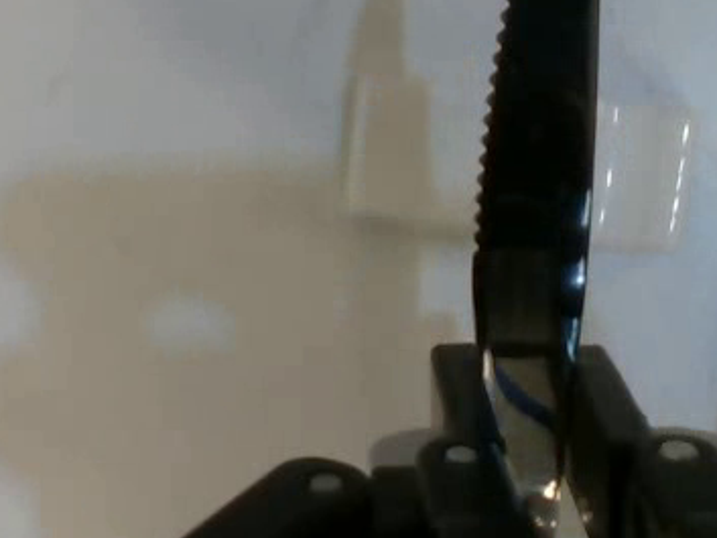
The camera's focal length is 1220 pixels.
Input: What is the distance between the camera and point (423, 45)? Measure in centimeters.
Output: 28.4 centimeters
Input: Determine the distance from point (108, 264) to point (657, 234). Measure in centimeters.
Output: 12.8 centimeters
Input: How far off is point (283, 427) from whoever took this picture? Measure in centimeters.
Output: 29.4 centimeters
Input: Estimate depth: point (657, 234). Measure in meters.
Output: 0.272 meters
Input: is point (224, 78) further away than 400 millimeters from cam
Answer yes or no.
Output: No
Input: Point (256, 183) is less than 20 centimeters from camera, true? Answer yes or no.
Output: No
